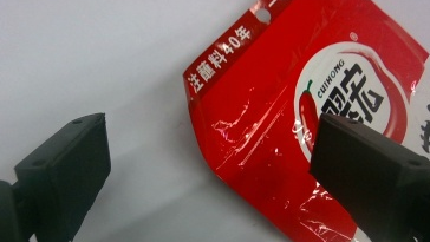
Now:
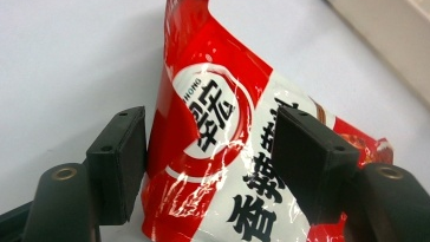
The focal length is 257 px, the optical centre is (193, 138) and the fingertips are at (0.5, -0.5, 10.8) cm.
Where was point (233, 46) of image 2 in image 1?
[384, 24]
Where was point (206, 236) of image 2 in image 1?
out of view
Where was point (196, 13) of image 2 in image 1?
out of view
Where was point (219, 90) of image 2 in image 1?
[363, 76]
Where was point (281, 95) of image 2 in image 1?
out of view
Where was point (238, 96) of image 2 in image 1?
[387, 86]
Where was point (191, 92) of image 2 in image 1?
[334, 75]
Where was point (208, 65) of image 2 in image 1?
[353, 45]
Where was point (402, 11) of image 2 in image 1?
out of view
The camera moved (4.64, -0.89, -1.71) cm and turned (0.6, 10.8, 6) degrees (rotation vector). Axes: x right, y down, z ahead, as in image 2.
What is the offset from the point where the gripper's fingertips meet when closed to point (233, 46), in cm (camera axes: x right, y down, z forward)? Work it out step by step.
In image 1: (384, 24)
Lens distortion: small
Corrected for the turn = (384, 24) rotated by (-0.6, -10.8, -6) degrees = (306, 24)
Shift in x = 306 - 233 = 73 px
Pixels from centre = 306 - 193 = 113 px
Depth = (focal length * move right - pixels from centre * move ahead) / shift = (257 * 4.64 - 113 * (-1.71)) / 73 = (1192.48 - (-193.23)) / 73 = 1385.71 / 73 = 19.0 cm
Right of the camera = (x - centre x) * depth / focal length = (233 - 193) * 19.0 / 257 = 3.0 cm
Down from the camera = (y - centre y) * depth / focal length = (46 - 138) * 19.0 / 257 = -6.8 cm
Offset = (right, down, depth) - fingertips = (3.0, -6.8, 19.0) - (0.5, -0.5, 10.8) = (2.5, -6.3, 8.2) cm
If I closed now, would that point be between the fingertips? no
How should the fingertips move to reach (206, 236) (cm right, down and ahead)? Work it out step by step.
In image 1: out of view, so can't triangulate
Depth by eye ~ 13.5 cm
Right of the camera = (x - centre x) * depth / focal length = (206 - 193) * 13.5 / 257 = 0.7 cm
Down from the camera = (y - centre y) * depth / focal length = (236 - 138) * 13.5 / 257 = 5.1 cm
Offset = (right, down, depth) - fingertips = (0.7, 5.1, 13.5) - (0.5, -0.5, 10.8) = (0.2, 5.6, 2.7) cm
If I closed now, would that point be between the fingertips? no
